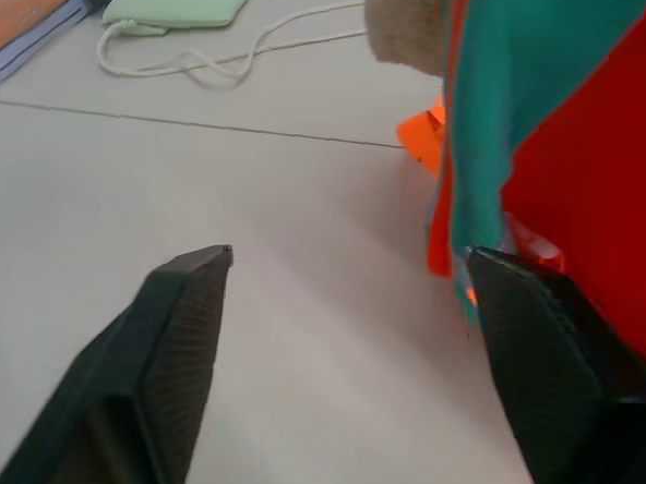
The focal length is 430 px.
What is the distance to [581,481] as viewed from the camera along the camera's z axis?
0.061 metres

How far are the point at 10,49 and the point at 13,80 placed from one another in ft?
0.187

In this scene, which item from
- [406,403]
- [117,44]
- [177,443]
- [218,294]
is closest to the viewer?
[177,443]

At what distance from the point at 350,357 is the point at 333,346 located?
1.1 cm

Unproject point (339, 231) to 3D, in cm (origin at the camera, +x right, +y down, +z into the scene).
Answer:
(1.1, -0.7, 27.6)

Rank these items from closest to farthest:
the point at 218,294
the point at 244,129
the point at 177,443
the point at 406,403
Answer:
1. the point at 177,443
2. the point at 218,294
3. the point at 406,403
4. the point at 244,129

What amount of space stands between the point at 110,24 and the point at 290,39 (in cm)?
26.0

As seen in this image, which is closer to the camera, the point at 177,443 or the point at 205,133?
the point at 177,443

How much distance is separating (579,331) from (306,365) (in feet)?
0.593

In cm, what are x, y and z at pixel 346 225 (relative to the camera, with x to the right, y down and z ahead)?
(1.5, -1.1, 27.8)

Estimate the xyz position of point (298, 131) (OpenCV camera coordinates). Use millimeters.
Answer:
(-19, -87, 338)

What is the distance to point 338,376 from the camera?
8.71 inches

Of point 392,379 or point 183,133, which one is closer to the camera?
point 392,379

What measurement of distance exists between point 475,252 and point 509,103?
0.123 feet

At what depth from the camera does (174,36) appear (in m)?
0.480

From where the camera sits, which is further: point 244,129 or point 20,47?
point 20,47

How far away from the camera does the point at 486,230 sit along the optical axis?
4.65 inches

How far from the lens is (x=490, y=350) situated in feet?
0.291

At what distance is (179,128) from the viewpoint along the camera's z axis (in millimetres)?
384

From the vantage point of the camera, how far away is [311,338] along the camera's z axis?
237mm

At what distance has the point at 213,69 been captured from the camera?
1.389 ft

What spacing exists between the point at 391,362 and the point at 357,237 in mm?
83

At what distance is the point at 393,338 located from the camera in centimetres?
22.7
